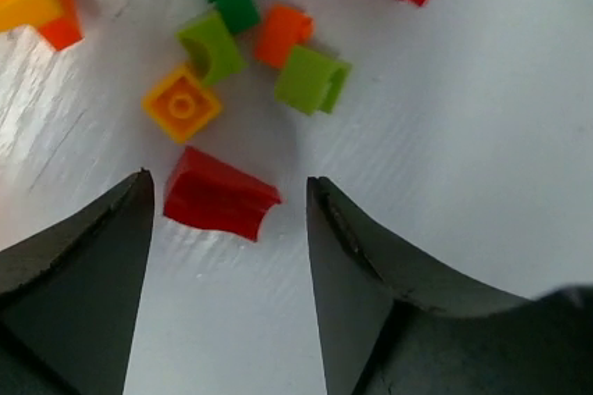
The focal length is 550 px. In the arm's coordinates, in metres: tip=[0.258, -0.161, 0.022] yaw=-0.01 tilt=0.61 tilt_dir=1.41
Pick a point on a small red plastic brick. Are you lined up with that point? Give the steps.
Small red plastic brick: pixel (210, 195)
Where the gripper would land if lowered straight down: (227, 177)
Offset right in the picture ≈ -0.005 m
Offset up in the picture ≈ -0.004 m
Picture right, in the arm's axes = (cos(yaw), sin(yaw)) = (cos(-0.01), sin(-0.01)) = (1.000, -0.010)
Picture up, in the arm's axes = (-sin(yaw), cos(yaw)) = (0.010, 1.000)
Move = offset right × picture right + offset up × picture up = -0.005 × (1.000, -0.010) + (-0.004) × (0.010, 1.000) = (-0.005, -0.004) m
New position = tip + move = (0.258, -0.161) + (-0.005, -0.004) = (0.253, -0.165) m
Distance to move = √((-0.005)² + (-0.004)²) = 0.006 m
Lined up (within 0.02 m)? 0.006 < 0.02, so yes
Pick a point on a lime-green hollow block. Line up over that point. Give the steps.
Lime-green hollow block: pixel (312, 79)
Where the gripper would land if lowered straight down: (227, 177)
Offset right in the picture ≈ 0.022 m
Offset up in the picture ≈ 0.029 m
Picture right, in the arm's axes = (cos(yaw), sin(yaw)) = (cos(-0.01), sin(-0.01)) = (1.000, -0.010)
Picture up, in the arm's axes = (-sin(yaw), cos(yaw)) = (0.010, 1.000)
Move = offset right × picture right + offset up × picture up = 0.022 × (1.000, -0.010) + 0.029 × (0.010, 1.000) = (0.022, 0.029) m
New position = tip + move = (0.258, -0.161) + (0.022, 0.029) = (0.280, -0.132) m
Distance to move = √(0.022² + 0.029²) = 0.036 m
Lined up to begin with (within 0.02 m)? 0.036 ≥ 0.02, so no
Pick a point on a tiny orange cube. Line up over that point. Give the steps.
Tiny orange cube: pixel (183, 105)
Where the gripper would land if lowered straight down: (227, 177)
Offset right in the picture ≈ -0.012 m
Offset up in the picture ≈ 0.021 m
Picture right, in the arm's axes = (cos(yaw), sin(yaw)) = (cos(-0.01), sin(-0.01)) = (1.000, -0.010)
Picture up, in the arm's axes = (-sin(yaw), cos(yaw)) = (0.010, 1.000)
Move = offset right × picture right + offset up × picture up = -0.012 × (1.000, -0.010) + 0.021 × (0.010, 1.000) = (-0.012, 0.021) m
New position = tip + move = (0.258, -0.161) + (-0.012, 0.021) = (0.246, -0.140) m
Distance to move = √((-0.012)² + 0.021²) = 0.024 m
Lined up to begin with (within 0.02 m)? 0.024 ≥ 0.02, so no
